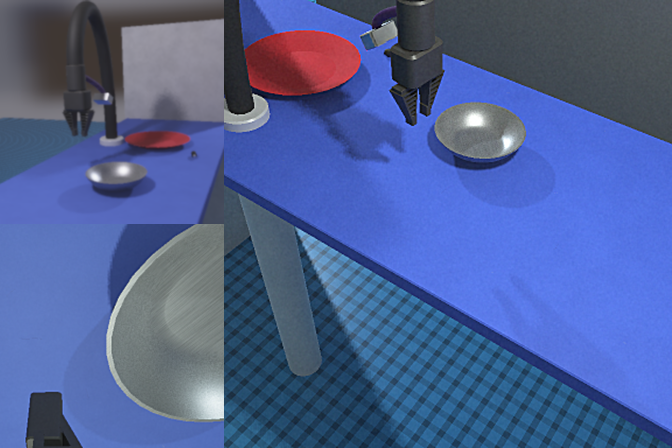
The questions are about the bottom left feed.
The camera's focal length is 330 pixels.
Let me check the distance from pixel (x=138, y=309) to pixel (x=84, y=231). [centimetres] 6 cm
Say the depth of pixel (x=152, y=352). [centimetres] 24 cm
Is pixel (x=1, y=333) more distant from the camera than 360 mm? no
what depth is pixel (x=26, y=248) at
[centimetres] 19 cm
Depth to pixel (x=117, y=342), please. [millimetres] 205 mm
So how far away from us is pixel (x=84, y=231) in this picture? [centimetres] 19 cm
